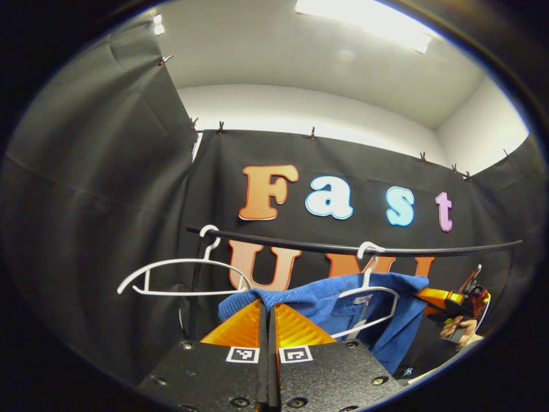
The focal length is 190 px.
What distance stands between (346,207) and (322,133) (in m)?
0.569

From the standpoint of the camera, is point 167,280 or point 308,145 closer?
point 167,280

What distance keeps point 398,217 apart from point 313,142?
65.9 centimetres

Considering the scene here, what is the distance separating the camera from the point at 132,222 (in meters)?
0.523

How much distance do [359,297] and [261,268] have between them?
597 mm

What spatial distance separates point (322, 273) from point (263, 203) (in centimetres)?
44.0

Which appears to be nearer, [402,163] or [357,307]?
[357,307]

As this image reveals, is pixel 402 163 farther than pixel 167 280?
Yes

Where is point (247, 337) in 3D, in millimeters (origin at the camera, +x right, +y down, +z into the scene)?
(-14, 83, 76)

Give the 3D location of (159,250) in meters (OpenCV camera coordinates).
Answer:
(-0.502, 0.222, 0.667)

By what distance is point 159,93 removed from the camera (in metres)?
0.507

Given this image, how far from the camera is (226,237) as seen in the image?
38.7cm

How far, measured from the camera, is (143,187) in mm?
583

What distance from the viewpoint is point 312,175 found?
0.880 meters

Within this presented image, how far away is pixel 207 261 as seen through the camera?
38.2 cm

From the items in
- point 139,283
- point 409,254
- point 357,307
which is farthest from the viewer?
point 139,283

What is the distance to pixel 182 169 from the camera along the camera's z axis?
86.3 cm

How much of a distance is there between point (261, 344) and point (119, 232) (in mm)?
641

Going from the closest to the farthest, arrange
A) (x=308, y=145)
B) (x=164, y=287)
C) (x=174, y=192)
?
(x=164, y=287)
(x=174, y=192)
(x=308, y=145)

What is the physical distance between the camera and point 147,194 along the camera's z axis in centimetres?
61.1

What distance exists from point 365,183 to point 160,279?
3.647 feet

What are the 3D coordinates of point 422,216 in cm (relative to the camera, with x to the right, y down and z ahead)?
(81.9, 6.0, 76.8)

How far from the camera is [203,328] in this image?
73.2 centimetres
